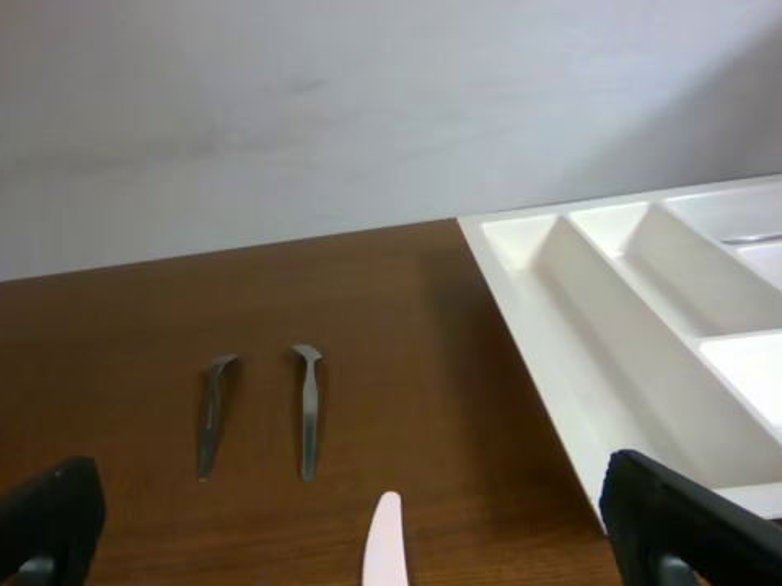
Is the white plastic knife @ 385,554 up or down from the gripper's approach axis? Go down.
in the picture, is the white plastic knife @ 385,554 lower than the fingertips Yes.
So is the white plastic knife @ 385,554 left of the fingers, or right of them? The answer is right.
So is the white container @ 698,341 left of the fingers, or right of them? The answer is right.
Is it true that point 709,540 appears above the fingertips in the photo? No.
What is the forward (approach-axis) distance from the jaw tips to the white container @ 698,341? It's 19.4 centimetres.
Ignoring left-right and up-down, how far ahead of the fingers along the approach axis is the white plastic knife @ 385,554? 11.0 centimetres.
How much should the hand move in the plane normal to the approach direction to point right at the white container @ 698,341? Shift 20.0 centimetres to the right and 8.8 centimetres down.
